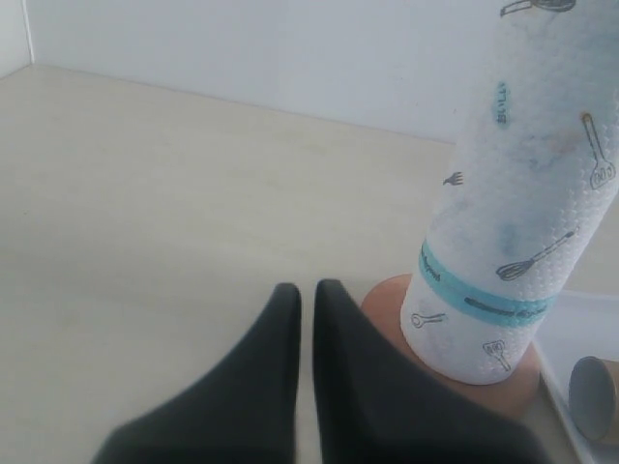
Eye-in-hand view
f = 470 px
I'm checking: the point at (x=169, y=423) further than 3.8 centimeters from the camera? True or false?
true

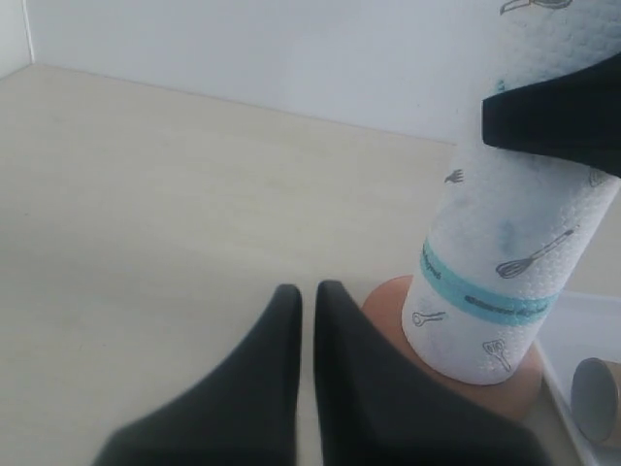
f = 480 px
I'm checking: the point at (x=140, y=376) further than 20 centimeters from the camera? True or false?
true

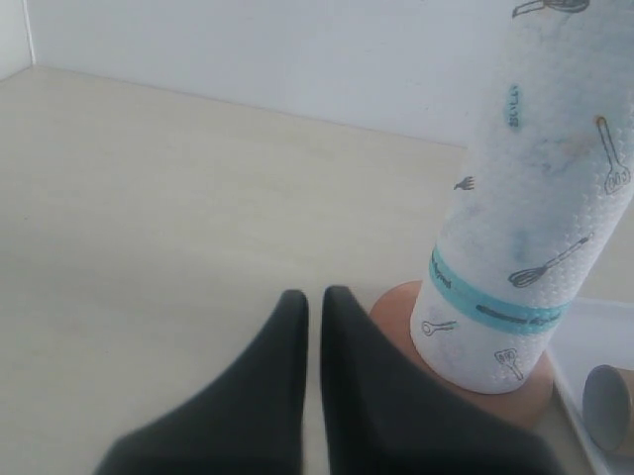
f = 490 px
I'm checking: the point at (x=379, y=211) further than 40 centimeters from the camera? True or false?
true

